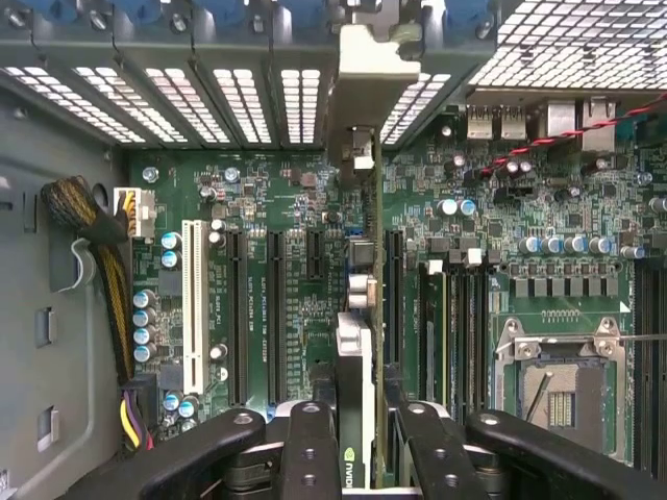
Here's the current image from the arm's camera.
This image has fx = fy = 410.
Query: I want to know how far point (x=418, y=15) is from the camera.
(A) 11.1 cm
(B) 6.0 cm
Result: (A) 11.1 cm
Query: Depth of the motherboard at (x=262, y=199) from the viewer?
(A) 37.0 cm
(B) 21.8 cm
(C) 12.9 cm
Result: (B) 21.8 cm
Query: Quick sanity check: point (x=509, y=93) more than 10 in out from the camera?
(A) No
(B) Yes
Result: (A) No
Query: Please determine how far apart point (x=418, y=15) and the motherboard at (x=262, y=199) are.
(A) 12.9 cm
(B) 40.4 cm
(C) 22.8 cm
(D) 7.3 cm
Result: (A) 12.9 cm
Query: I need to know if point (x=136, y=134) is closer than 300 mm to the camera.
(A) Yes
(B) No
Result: (A) Yes
